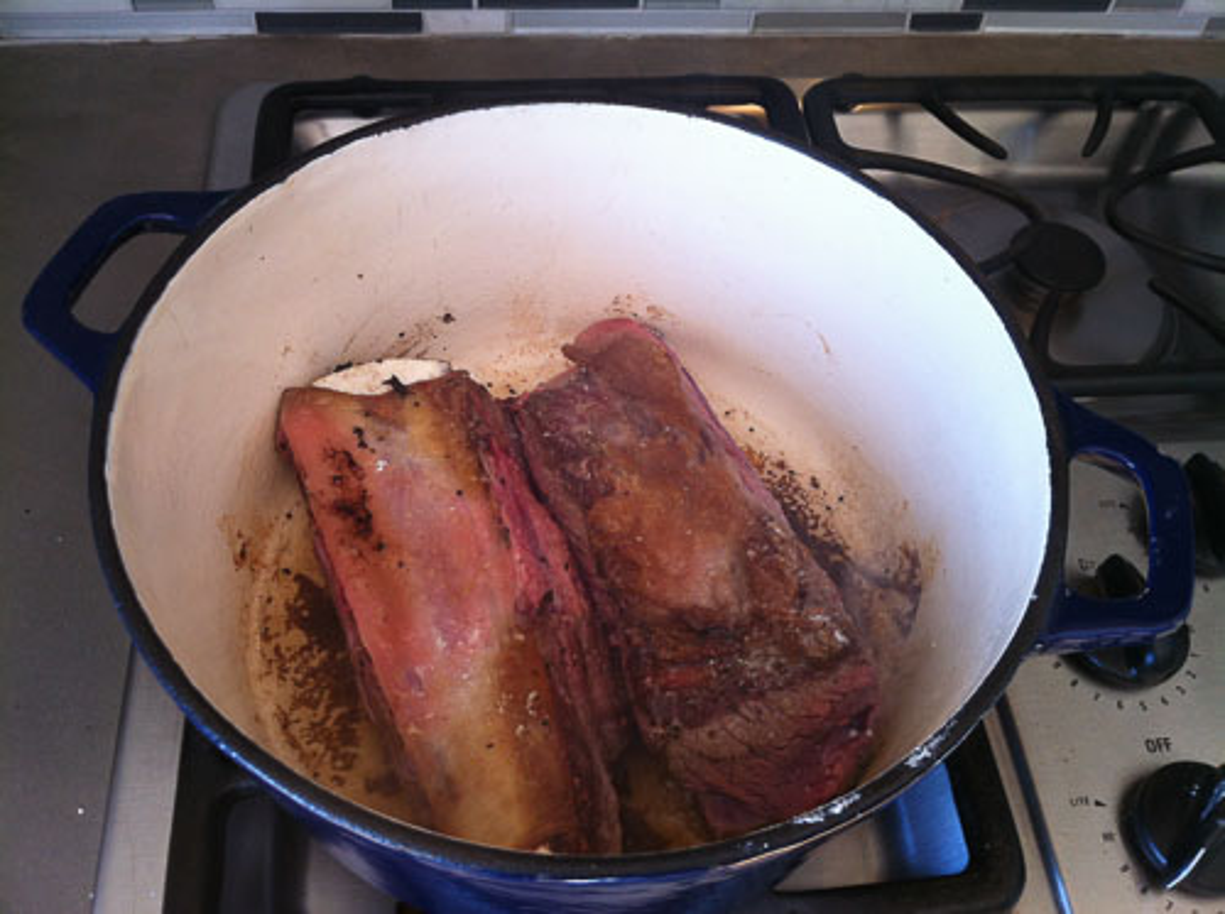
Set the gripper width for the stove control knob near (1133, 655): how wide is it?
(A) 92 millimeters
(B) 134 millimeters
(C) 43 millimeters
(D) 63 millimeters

C

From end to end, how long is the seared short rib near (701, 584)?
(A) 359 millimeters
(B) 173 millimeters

B

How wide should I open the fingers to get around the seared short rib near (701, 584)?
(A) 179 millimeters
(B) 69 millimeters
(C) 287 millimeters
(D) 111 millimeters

B

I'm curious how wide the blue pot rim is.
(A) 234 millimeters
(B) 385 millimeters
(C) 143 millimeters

A

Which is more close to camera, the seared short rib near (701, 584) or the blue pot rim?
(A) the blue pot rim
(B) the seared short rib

A

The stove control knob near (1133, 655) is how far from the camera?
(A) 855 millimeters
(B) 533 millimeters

B

